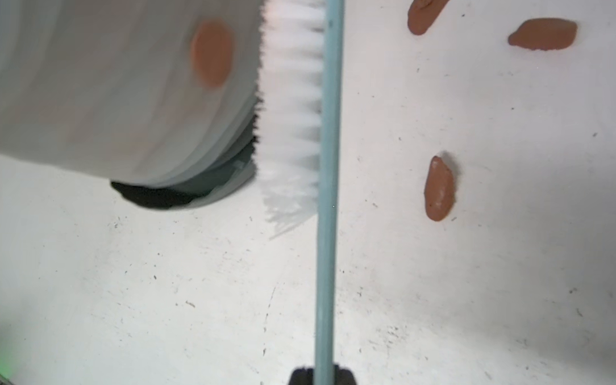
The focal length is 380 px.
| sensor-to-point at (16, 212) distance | 40.4 cm |
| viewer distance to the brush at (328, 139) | 8.9 cm |
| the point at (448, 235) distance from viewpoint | 20.7 cm |
